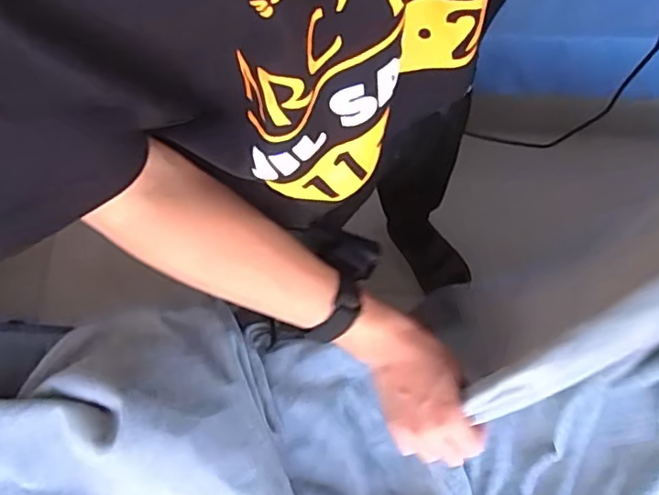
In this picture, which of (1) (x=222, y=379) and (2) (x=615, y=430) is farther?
(1) (x=222, y=379)

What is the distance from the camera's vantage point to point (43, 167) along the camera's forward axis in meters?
0.319

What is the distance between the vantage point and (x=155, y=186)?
38.7 centimetres

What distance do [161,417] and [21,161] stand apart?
444mm

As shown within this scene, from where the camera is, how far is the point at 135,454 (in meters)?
0.695

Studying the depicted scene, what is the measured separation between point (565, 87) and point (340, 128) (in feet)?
3.086

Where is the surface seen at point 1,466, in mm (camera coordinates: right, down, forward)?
(-371, 244, 755)

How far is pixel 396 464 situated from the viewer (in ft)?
2.366

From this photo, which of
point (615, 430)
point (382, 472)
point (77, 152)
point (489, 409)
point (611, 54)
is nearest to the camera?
point (77, 152)

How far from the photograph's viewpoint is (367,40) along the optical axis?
0.926 feet

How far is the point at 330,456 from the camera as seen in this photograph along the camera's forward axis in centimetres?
72.8

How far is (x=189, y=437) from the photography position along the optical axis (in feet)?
2.245

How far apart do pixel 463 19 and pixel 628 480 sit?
0.545m

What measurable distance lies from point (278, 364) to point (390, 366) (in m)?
0.274

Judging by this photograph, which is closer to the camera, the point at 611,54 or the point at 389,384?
the point at 389,384

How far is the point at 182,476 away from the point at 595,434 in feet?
1.513

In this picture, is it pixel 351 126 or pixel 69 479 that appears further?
pixel 69 479

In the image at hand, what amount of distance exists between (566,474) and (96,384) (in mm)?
553

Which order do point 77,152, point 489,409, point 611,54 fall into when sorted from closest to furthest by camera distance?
point 77,152
point 489,409
point 611,54

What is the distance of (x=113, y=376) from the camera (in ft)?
2.441

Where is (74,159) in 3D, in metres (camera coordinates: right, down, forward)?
(-0.135, -0.050, 0.326)

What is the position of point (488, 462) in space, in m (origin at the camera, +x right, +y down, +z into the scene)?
(0.188, 0.243, 0.687)

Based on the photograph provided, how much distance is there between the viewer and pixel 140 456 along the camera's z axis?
694 millimetres
